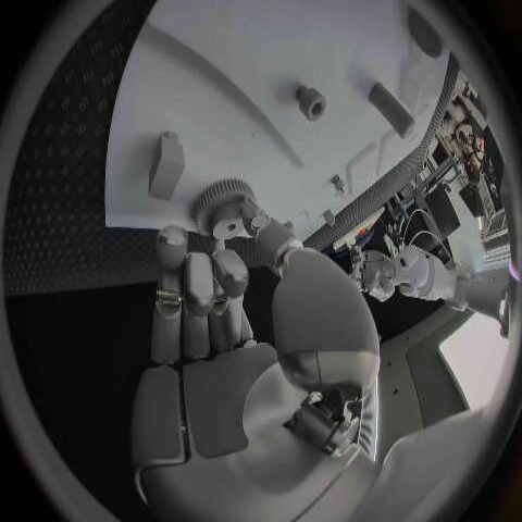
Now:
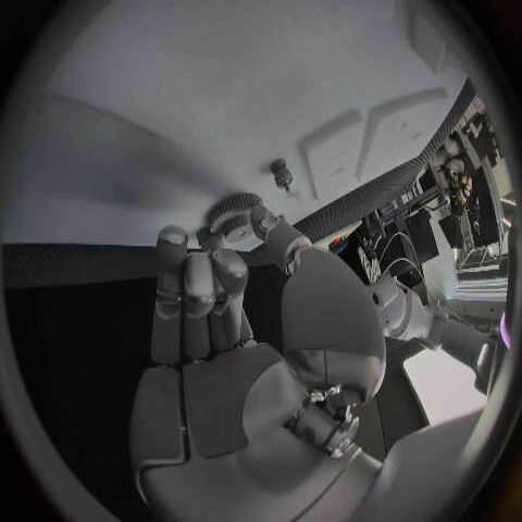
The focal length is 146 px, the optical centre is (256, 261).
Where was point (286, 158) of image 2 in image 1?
[339, 174]
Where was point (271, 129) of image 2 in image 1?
[336, 162]
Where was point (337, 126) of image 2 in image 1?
[365, 153]
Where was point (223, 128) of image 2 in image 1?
[319, 165]
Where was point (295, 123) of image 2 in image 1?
[346, 157]
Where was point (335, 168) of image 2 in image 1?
[364, 173]
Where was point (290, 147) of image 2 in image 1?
[342, 168]
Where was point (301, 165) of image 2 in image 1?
[346, 176]
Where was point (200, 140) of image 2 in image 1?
[309, 170]
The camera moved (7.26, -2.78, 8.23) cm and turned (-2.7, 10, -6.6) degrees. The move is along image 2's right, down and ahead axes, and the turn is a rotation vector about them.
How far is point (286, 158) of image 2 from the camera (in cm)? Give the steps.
Match in image 1: (339, 174)
Lens distortion: too large to triangulate
Estimated depth ~ 10.4 cm
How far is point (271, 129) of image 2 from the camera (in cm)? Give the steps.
Match in image 1: (336, 162)
Lens distortion: too large to triangulate
Estimated depth ~ 7.6 cm
